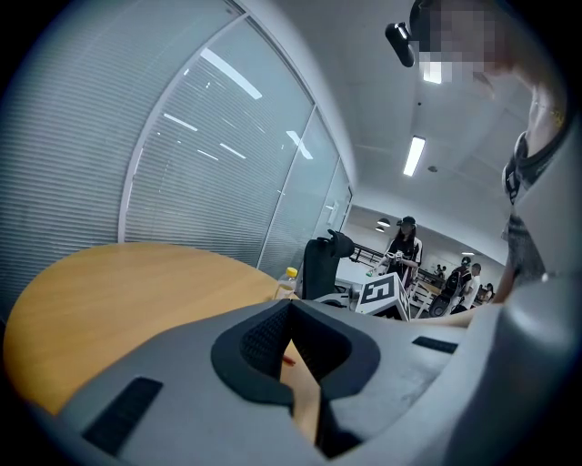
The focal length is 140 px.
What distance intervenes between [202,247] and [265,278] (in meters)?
0.506

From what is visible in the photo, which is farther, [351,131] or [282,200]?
[351,131]

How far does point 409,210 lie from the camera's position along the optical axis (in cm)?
321.5

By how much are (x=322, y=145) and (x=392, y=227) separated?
4.152m

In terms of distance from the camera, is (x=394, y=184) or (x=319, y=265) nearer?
(x=319, y=265)

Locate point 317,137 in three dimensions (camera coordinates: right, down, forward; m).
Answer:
(0.343, -1.192, 1.494)

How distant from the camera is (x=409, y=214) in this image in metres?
3.213

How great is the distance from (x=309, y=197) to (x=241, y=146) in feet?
3.813

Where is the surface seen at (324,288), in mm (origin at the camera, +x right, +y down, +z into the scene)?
(240, 386, 921)

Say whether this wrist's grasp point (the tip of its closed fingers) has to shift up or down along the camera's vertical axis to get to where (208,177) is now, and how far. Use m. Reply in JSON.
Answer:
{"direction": "up", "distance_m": 0.401}

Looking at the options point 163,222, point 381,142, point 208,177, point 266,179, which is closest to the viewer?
point 163,222

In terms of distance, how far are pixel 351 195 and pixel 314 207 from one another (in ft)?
8.234

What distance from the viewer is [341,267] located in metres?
1.574

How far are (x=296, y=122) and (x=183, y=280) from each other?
1.512m

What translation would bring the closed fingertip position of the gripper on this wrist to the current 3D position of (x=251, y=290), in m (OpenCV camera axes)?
(-0.175, 0.194, 0.447)

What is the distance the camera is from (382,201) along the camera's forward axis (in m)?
3.595

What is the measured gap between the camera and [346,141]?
7.290ft

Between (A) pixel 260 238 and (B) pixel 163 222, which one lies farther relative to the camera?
(A) pixel 260 238

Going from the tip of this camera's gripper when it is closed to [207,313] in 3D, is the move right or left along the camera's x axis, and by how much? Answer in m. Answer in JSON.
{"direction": "left", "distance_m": 0.257}

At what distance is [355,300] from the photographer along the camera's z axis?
212 millimetres

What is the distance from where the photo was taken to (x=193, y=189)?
2.262 ft

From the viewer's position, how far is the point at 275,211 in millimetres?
1348

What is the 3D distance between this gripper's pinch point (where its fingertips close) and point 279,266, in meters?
1.700

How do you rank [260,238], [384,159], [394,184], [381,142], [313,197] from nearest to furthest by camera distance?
[260,238]
[313,197]
[381,142]
[384,159]
[394,184]

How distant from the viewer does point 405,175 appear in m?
3.164

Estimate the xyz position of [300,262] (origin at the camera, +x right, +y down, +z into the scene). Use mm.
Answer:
(174, 490, 2281)

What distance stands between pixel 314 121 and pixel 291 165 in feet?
2.203
